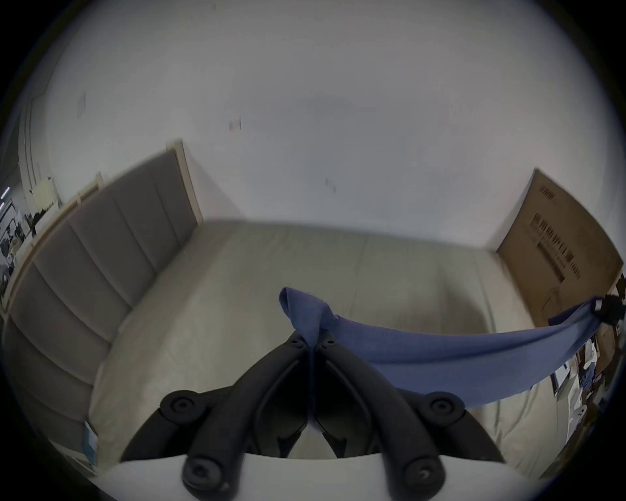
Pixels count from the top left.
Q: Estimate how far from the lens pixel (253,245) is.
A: Maybe 0.617 m.
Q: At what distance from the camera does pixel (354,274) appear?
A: Somewhere near 0.524 m.
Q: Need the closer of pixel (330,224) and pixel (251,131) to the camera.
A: Pixel (251,131), by the look of it.
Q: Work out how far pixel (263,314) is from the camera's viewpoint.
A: It's about 0.419 m away.
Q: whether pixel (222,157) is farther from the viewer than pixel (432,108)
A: yes
